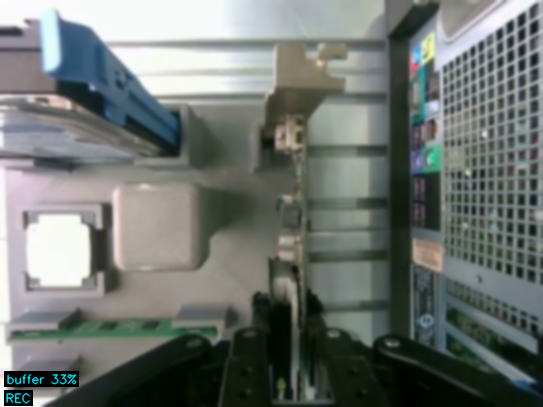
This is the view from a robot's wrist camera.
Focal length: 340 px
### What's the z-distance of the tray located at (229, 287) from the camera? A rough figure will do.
25 centimeters

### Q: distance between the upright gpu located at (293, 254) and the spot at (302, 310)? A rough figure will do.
3 centimeters

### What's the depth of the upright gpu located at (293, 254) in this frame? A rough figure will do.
15 centimeters

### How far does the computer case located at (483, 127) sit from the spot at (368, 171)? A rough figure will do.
10 centimeters

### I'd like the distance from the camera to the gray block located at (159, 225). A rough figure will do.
10 centimeters

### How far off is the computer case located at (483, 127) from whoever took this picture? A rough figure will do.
16 centimeters

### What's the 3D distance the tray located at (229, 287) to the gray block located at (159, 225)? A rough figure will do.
15 centimeters

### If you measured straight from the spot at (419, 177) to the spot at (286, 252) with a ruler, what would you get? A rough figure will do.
12 centimeters

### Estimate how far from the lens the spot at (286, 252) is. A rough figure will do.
15 centimeters

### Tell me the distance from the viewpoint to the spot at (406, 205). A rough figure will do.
24 centimeters

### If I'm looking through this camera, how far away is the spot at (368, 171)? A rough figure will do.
25 centimeters

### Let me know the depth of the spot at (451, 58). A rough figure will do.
19 centimeters

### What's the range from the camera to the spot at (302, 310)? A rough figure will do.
13 centimeters

